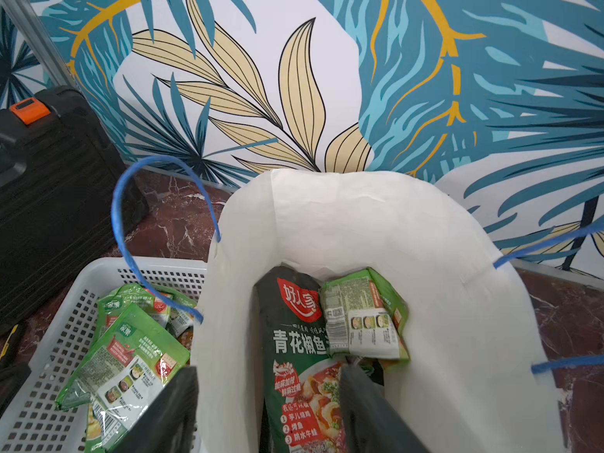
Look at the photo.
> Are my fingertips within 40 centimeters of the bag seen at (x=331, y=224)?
Yes
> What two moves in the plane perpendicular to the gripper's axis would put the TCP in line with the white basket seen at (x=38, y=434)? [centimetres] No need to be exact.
Left by 31 centimeters, down by 30 centimeters
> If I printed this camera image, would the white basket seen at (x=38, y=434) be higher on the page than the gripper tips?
No
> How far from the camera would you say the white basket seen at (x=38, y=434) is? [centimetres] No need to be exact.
35 centimeters
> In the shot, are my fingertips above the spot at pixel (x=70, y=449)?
Yes
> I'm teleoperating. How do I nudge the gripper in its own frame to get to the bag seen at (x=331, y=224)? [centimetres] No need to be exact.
Right by 8 centimeters, down by 6 centimeters, forward by 26 centimeters
